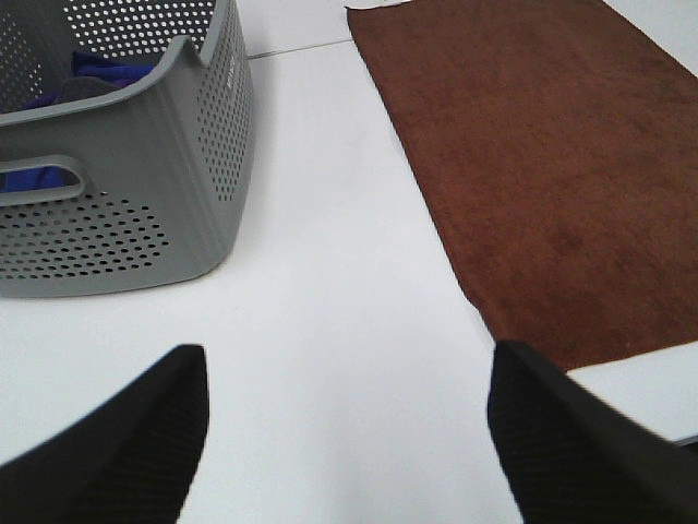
Looking at the surface at [214, 324] and the surface at [480, 453], the camera sits closer to the surface at [480, 453].
The image puts the surface at [656, 283] at a depth of 43 centimeters.
The straight-line distance between the surface at [80, 95] and the surface at [214, 324] is 29 centimeters.
